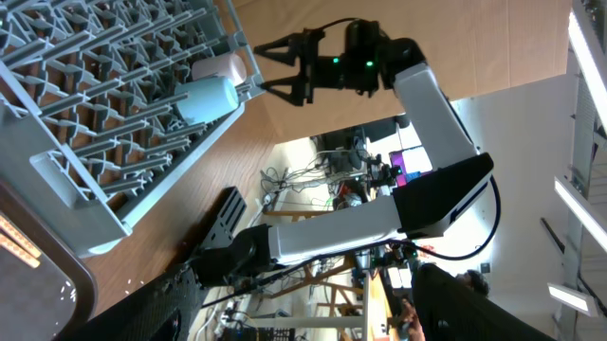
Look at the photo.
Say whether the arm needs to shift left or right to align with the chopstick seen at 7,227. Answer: left
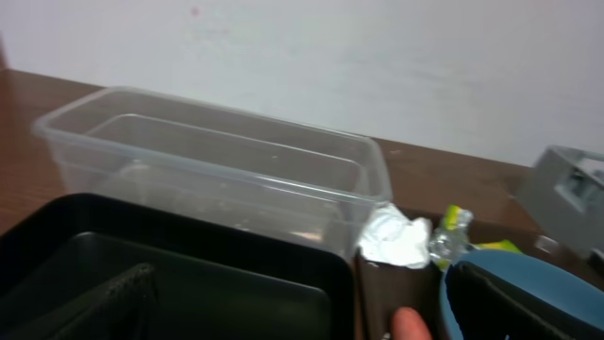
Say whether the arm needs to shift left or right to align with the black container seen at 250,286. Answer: left
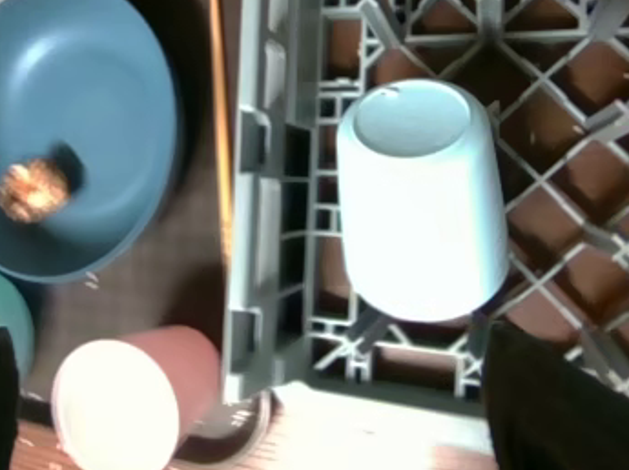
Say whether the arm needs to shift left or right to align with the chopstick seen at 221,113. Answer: left
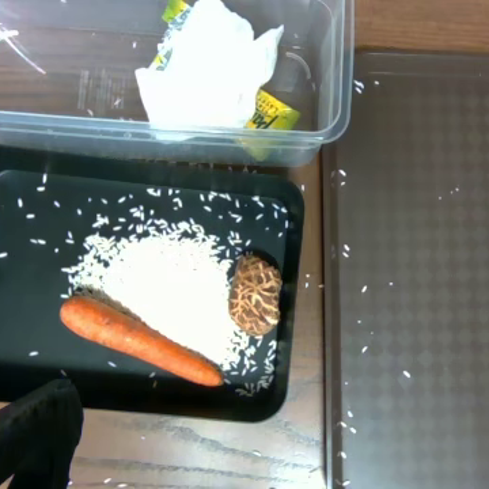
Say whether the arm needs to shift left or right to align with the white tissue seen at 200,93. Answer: left
